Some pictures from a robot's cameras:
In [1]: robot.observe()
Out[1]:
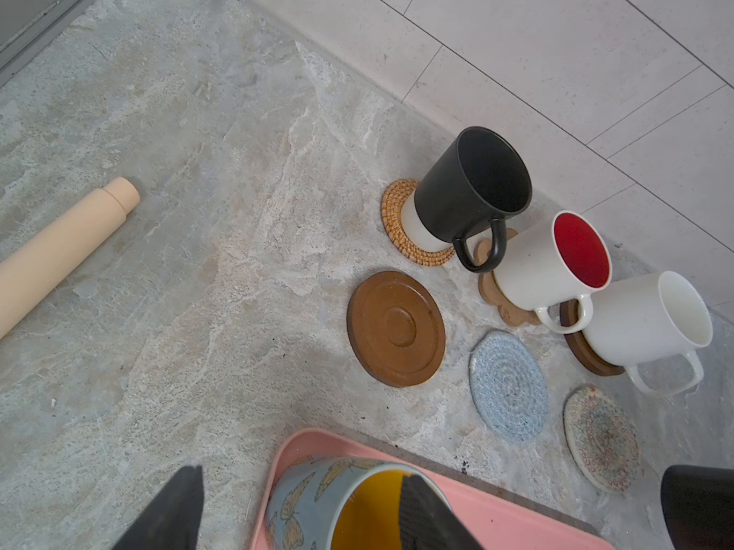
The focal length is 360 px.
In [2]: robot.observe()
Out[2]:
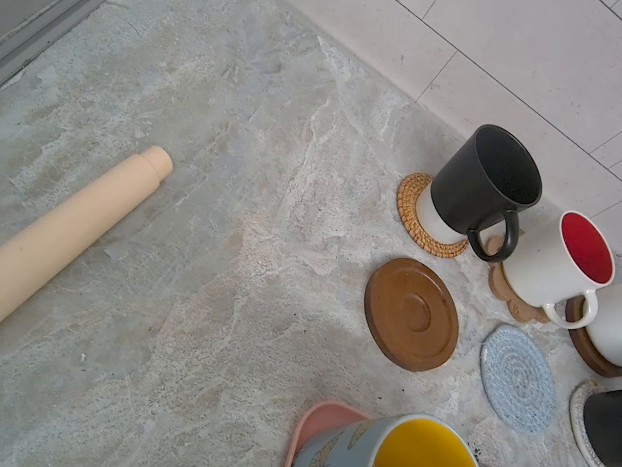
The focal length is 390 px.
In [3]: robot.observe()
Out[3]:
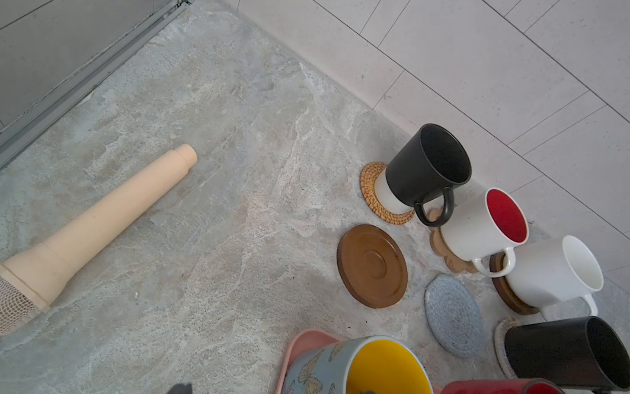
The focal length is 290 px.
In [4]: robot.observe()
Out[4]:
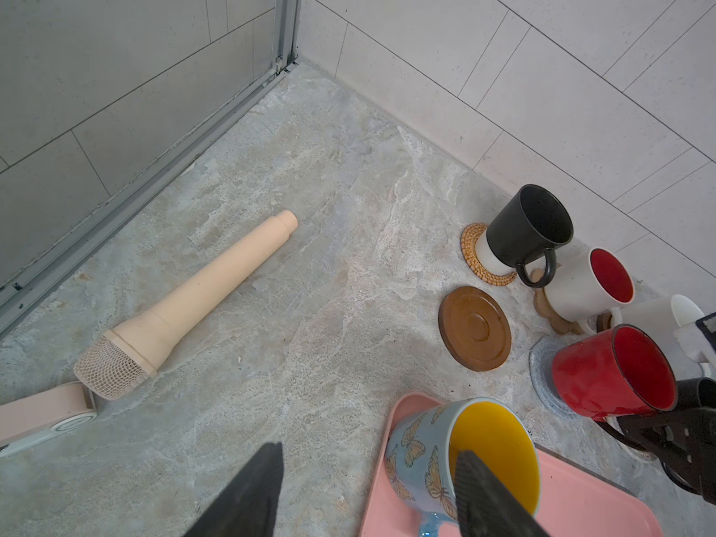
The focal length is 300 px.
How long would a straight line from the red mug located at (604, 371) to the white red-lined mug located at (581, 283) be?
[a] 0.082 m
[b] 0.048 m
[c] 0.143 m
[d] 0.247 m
[c] 0.143 m
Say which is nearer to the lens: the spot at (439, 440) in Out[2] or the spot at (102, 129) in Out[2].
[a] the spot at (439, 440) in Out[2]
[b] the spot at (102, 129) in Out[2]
[a] the spot at (439, 440) in Out[2]
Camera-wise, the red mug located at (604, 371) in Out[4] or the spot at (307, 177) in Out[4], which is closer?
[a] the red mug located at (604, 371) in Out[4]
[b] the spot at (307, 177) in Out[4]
[a] the red mug located at (604, 371) in Out[4]
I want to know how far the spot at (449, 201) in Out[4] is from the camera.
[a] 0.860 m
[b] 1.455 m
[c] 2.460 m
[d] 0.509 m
[d] 0.509 m
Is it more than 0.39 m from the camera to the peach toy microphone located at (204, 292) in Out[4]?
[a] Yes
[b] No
[b] No
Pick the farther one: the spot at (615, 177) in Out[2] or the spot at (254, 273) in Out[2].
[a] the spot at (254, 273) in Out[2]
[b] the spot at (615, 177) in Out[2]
[b] the spot at (615, 177) in Out[2]
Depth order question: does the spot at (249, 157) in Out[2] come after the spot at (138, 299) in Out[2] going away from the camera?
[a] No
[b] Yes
[b] Yes
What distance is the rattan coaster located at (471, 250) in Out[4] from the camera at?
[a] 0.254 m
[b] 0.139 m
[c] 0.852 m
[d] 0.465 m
[d] 0.465 m
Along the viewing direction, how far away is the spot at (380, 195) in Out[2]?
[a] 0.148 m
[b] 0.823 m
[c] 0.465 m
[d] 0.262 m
[c] 0.465 m
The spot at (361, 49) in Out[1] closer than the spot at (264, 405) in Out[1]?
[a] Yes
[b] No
[b] No
